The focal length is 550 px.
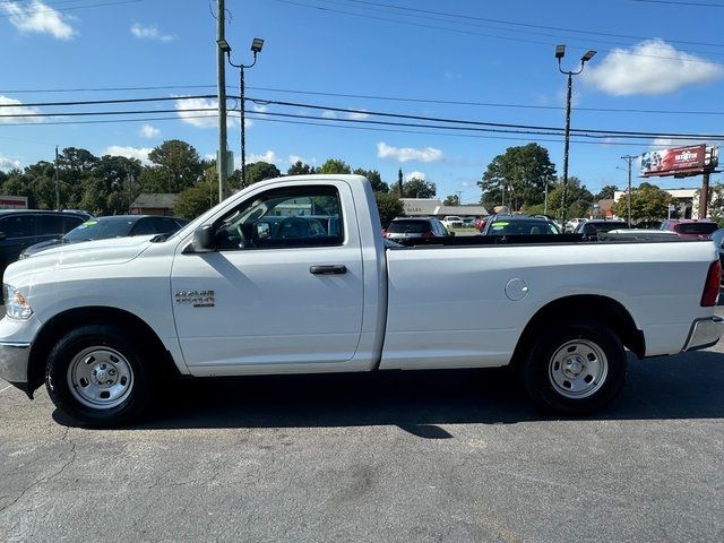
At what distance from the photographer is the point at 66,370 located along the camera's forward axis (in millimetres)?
4293

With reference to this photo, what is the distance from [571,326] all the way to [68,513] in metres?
3.78

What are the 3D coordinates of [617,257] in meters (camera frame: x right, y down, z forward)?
(2.06, -0.11, 4.43)

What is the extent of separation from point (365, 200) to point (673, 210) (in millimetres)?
80871

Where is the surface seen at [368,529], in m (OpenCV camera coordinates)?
(0.03, 1.41, 2.98)

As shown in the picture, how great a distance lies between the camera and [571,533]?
2.94 metres

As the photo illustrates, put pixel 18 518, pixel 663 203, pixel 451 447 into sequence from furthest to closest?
1. pixel 663 203
2. pixel 451 447
3. pixel 18 518

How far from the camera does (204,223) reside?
4289 millimetres

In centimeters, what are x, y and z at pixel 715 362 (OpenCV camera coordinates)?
(412, 106, 639)

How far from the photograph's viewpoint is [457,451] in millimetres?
3961

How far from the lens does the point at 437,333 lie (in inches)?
173

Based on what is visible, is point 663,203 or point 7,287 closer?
point 7,287

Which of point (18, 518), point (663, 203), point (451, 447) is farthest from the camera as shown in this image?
point (663, 203)

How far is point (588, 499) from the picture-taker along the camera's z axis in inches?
130

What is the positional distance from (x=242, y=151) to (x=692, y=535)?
19.5 m

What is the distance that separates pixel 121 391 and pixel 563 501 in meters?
3.36

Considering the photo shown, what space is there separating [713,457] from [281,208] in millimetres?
3700

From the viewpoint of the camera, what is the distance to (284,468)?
3717 millimetres

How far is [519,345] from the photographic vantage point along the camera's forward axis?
463 centimetres

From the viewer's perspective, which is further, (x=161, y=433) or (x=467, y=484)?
(x=161, y=433)

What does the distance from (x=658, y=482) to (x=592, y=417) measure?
1097 millimetres

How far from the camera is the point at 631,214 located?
70125 millimetres

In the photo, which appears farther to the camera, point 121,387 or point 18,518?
point 121,387
